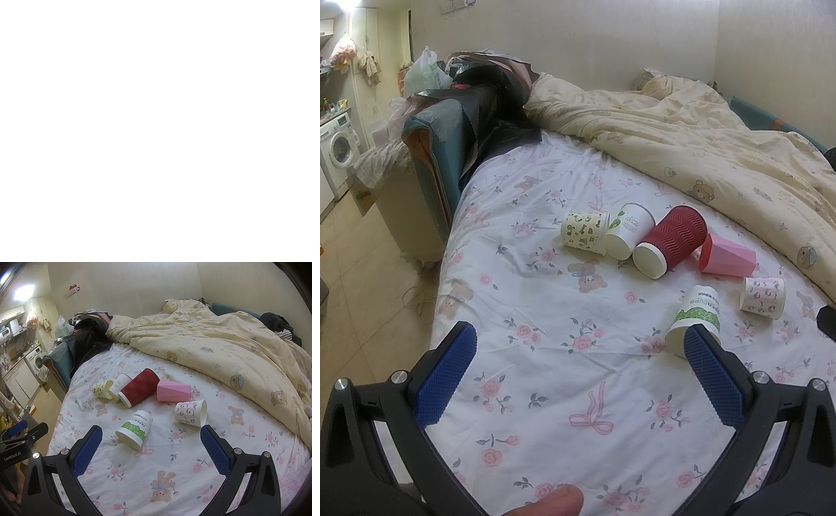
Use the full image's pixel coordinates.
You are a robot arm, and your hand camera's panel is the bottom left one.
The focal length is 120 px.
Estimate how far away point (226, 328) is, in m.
0.58
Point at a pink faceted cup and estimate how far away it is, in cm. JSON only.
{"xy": [172, 391], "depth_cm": 34.3}
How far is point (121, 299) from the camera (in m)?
1.17
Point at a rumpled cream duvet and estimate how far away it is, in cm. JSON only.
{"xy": [214, 343], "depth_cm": 45.3}
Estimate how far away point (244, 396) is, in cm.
30.1
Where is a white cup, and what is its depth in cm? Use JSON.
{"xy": [118, 386], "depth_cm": 39.1}
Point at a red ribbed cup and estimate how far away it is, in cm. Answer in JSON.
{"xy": [139, 387], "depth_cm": 36.7}
